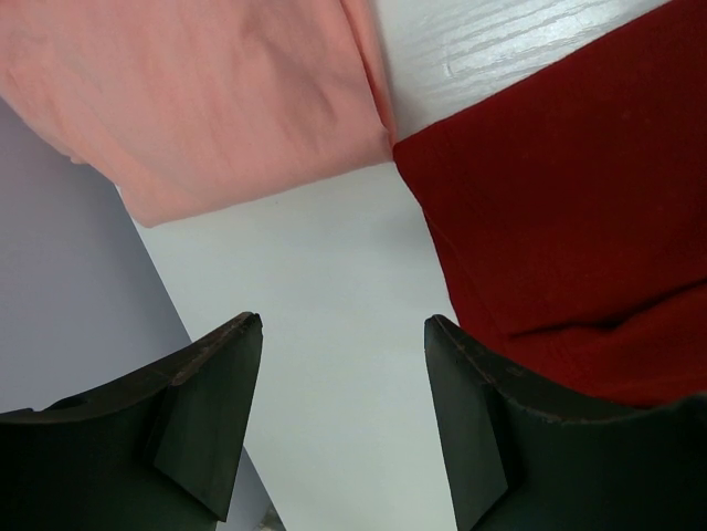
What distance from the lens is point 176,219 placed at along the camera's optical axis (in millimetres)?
277

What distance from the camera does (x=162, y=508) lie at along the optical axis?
80 mm

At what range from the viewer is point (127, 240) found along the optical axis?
0.361 m

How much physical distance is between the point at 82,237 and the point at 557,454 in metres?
0.372

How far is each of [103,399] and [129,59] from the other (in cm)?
17.6

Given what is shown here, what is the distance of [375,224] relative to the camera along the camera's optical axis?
8.56 inches

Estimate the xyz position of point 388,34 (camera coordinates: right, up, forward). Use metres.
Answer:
(0.013, 0.095, 0.172)

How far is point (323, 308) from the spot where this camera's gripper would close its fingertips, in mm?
117

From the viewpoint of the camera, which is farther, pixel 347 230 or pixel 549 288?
pixel 347 230

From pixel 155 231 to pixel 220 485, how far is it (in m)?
0.256

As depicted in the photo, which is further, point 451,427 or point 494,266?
point 494,266

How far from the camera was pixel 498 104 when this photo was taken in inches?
5.99

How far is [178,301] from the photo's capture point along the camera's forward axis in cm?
35.4

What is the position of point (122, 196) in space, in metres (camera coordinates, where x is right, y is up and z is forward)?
(-0.157, 0.051, 0.288)

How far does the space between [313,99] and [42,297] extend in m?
0.269

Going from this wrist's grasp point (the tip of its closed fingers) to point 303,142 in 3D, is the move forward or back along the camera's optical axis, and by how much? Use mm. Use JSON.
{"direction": "forward", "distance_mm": 27}

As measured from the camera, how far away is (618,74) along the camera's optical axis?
0.133 meters

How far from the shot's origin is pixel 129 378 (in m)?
0.089

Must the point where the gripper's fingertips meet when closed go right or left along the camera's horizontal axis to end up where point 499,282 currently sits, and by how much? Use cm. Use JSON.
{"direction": "right", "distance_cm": 6.6}

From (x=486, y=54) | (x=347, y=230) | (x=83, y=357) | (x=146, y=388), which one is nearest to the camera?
(x=146, y=388)

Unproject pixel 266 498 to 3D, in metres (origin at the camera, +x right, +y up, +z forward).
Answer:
(-0.100, -0.253, 0.480)

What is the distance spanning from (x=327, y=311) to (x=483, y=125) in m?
0.148

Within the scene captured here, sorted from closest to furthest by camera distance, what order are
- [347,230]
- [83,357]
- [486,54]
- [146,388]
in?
[146,388], [486,54], [347,230], [83,357]

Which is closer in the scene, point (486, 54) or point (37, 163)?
point (486, 54)

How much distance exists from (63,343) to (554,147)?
13.81 inches

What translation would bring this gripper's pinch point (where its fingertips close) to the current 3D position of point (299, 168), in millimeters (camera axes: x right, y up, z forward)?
(-18, 60, 34)

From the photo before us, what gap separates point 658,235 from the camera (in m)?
0.146
